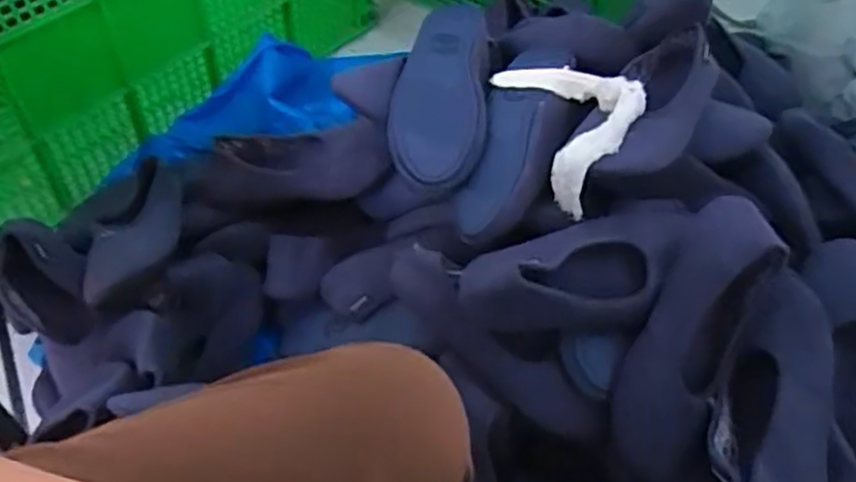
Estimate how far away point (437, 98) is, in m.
0.782
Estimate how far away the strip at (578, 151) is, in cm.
77.0
